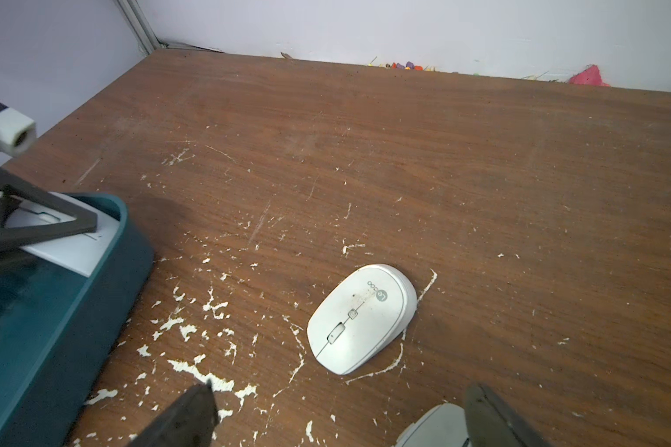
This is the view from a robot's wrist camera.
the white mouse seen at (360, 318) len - 3.8 inches
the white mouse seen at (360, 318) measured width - 2.4 inches
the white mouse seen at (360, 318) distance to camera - 9.3 inches
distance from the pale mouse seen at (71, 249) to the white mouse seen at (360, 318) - 9.9 inches
